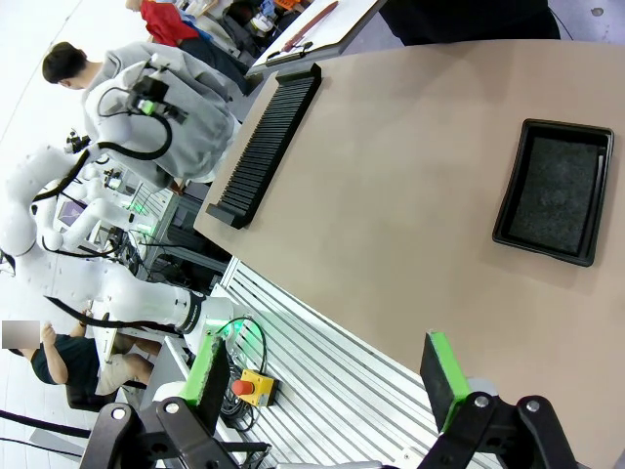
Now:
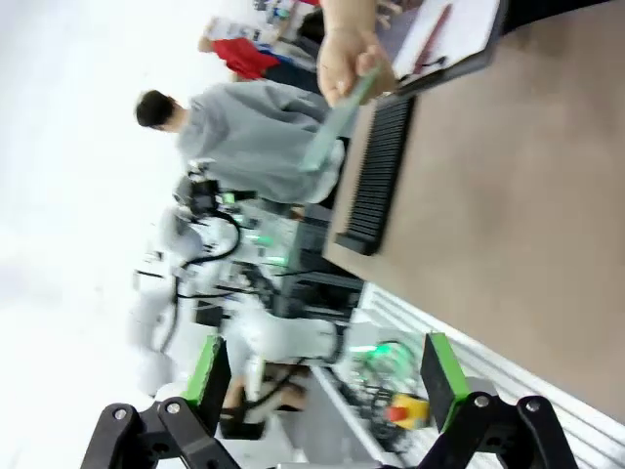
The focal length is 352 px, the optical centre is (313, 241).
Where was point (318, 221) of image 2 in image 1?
[195, 198]
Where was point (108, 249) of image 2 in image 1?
out of view
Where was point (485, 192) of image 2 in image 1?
[359, 184]
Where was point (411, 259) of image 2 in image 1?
[277, 236]
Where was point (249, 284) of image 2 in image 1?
[113, 250]
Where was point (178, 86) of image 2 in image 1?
[93, 40]
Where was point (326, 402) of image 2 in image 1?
[175, 373]
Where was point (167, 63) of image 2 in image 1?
[92, 11]
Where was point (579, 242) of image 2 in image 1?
[440, 237]
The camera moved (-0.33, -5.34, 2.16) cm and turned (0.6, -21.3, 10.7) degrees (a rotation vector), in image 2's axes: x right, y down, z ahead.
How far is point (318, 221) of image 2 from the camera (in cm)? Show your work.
Same point in image 1: (195, 198)
Lens distortion: small
Without the rotation = (195, 198) rotated by (-0.6, 21.3, -10.7) degrees = (324, 214)
Parallax in y = 214 - 221 = -7 px, too small to triangulate
Estimated depth ≈ 203.8 cm
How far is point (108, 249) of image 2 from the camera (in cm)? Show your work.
Same point in image 1: out of view, so can't triangulate
Estimated depth ≈ 434.6 cm
